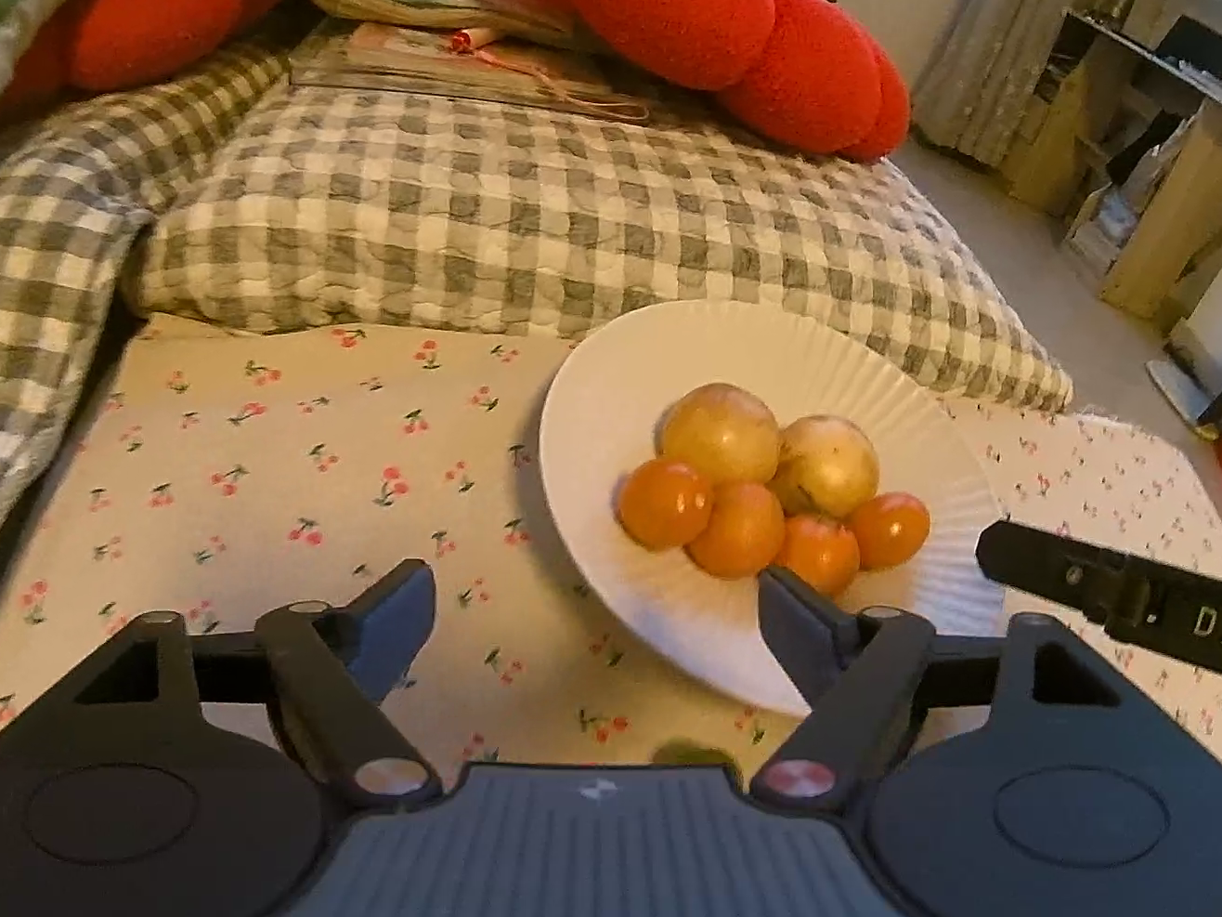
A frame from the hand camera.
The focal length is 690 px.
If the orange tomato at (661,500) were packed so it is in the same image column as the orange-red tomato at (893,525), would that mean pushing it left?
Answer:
No.
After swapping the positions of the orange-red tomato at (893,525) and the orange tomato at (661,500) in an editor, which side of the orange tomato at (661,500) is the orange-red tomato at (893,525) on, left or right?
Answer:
Left.
